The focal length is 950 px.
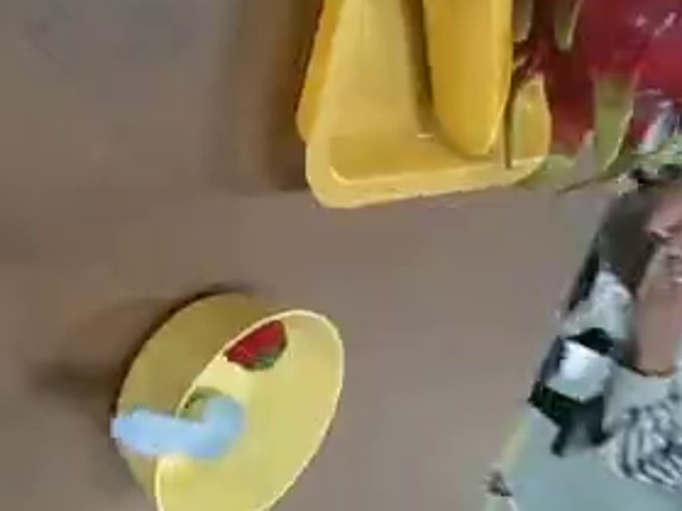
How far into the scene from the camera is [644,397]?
1359 mm

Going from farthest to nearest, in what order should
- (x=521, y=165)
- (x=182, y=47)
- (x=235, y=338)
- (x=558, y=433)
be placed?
1. (x=558, y=433)
2. (x=521, y=165)
3. (x=235, y=338)
4. (x=182, y=47)

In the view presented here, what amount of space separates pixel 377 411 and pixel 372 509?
0.099 meters

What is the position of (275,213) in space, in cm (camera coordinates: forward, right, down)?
(45.2, -3.2, -2.0)

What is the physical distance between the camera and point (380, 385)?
60.2 cm

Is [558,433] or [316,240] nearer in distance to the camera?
[316,240]

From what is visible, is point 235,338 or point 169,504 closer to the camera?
point 235,338

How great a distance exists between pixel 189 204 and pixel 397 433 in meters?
0.302

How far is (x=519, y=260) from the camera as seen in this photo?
67.8cm

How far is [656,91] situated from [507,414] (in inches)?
14.81

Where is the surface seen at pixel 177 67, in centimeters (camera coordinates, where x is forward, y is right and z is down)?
(36.9, -6.5, -7.4)

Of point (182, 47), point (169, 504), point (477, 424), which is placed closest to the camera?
point (182, 47)

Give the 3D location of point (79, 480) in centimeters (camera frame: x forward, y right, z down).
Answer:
(42.6, -12.2, 10.5)

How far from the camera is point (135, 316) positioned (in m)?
0.408

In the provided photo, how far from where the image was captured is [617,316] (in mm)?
1347

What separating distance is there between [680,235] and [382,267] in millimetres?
812

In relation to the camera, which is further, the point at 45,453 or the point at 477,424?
the point at 477,424

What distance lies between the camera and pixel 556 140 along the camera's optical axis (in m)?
0.504

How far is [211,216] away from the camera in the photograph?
1.376ft

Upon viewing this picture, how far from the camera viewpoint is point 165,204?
0.395 meters

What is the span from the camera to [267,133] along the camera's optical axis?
426 millimetres

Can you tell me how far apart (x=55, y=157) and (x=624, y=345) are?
1.134m

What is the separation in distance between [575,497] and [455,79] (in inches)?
155.08
